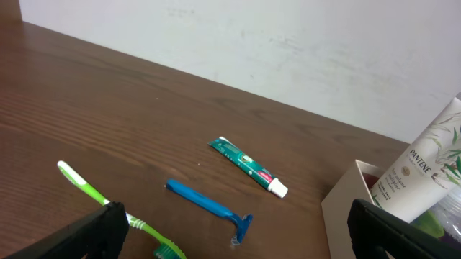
<question>A tray lid slides in from the camera's right side. Which is hidden last: the Pantene tube seen at (425, 173) or the razor seen at (209, 205)?</question>
<answer>the razor</answer>
<question>If a robot mixed up left and right and fetched what it thought was the left one of the toothbrush seen at (91, 191) and the Pantene tube seen at (425, 173) in this image, which would it bring, the toothbrush seen at (91, 191) or the Pantene tube seen at (425, 173)?</question>
<answer>the Pantene tube</answer>
<question>Looking at this photo, which side of the toothbrush seen at (91, 191) holds the razor seen at (209, 205), right or left?</question>
<answer>right</answer>
